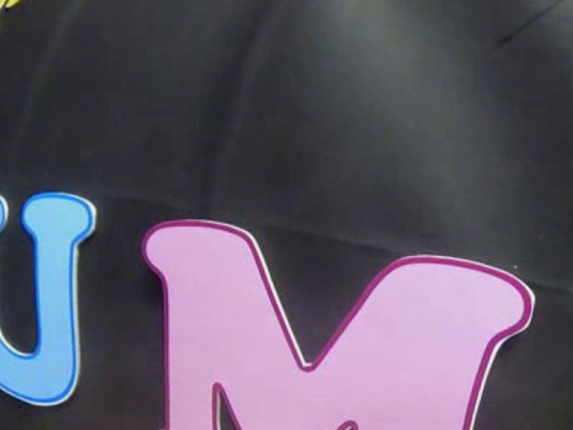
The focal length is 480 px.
Measured from the camera, point (538, 166) is 12.2 inches away.
Point (236, 161) sits 16.3 inches from the camera.
The distance between the lens and point (183, 321) is 16.8 inches.
In camera coordinates, point (142, 125) has a depth of 18.3 inches.
Measured point to point, point (236, 161) and point (209, 104) are 2.9 inches apart.
